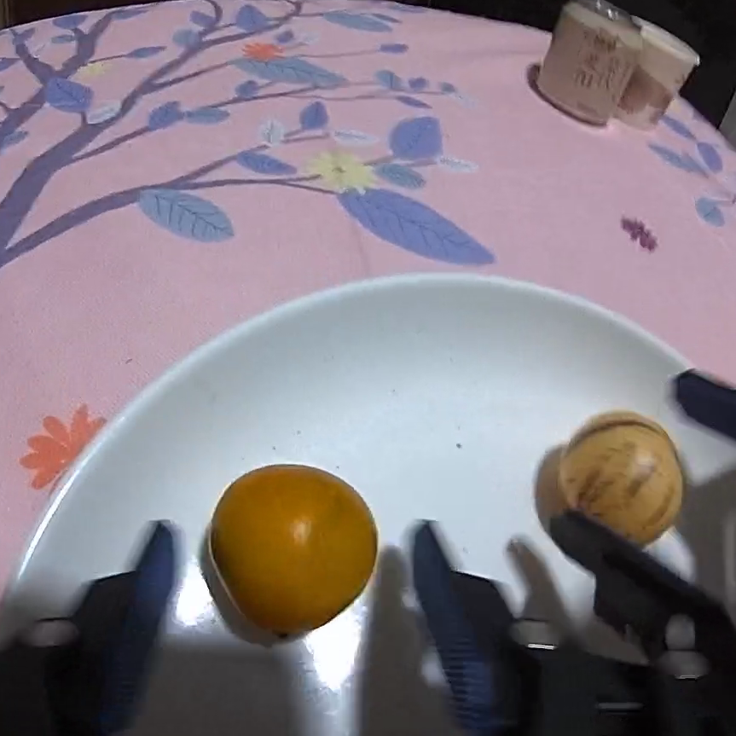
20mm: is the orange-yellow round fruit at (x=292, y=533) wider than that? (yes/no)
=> Yes.
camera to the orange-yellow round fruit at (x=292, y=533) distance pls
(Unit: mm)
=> About 100mm.
